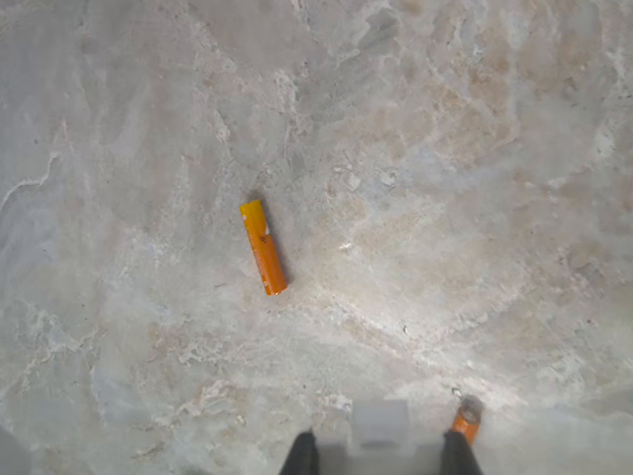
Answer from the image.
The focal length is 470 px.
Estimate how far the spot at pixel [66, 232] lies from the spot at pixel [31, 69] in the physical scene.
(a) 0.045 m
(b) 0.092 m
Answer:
(b) 0.092 m
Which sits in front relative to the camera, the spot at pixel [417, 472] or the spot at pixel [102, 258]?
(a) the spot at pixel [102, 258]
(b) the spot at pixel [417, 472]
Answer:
(b) the spot at pixel [417, 472]
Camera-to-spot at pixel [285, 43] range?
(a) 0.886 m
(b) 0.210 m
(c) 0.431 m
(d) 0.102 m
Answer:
(b) 0.210 m
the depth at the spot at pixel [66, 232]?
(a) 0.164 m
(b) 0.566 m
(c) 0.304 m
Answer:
(c) 0.304 m
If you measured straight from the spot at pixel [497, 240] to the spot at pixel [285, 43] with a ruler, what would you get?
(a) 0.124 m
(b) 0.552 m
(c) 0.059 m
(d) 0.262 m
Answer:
(a) 0.124 m
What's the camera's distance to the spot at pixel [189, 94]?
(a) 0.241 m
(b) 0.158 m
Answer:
(a) 0.241 m
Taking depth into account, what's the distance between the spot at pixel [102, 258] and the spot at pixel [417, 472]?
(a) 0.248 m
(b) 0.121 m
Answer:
(a) 0.248 m
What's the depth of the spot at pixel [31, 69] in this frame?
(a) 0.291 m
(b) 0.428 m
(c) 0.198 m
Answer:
(a) 0.291 m
